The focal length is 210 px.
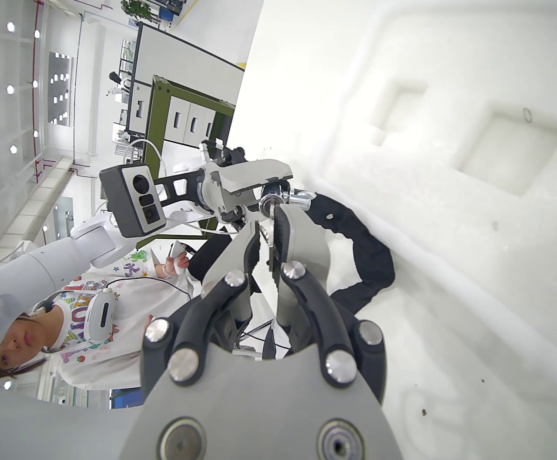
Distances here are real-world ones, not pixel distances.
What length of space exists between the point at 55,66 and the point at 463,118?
7.65 metres

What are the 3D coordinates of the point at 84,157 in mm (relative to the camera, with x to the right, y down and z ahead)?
(-4991, -1756, 5326)

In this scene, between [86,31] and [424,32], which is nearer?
[424,32]

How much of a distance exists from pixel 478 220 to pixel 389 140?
0.322 ft

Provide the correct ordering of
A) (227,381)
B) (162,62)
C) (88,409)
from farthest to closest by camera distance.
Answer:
(162,62) > (88,409) > (227,381)

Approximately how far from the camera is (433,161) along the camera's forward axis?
0.16 m

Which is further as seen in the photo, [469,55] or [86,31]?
[86,31]

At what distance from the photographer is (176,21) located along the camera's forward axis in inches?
169.46

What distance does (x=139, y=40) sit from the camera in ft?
3.96

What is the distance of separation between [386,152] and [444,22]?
0.369 feet

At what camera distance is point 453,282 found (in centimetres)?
14.1

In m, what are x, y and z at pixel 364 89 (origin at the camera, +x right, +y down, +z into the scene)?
(0.099, -0.141, 0.211)

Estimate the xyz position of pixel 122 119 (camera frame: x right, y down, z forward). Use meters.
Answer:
(-3.716, -2.587, 5.019)

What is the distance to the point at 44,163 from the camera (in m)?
4.99

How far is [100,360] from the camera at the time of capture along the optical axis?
1.982 feet

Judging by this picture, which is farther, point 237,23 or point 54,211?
point 54,211

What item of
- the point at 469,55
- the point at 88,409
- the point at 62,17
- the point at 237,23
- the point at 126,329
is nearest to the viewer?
the point at 469,55

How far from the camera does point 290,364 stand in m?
0.06

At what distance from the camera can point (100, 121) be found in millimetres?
5115

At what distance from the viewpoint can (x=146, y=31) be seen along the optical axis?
1.20 meters

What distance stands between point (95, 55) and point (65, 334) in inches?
269.21

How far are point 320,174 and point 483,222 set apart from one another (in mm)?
161

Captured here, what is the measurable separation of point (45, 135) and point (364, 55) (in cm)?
783.5
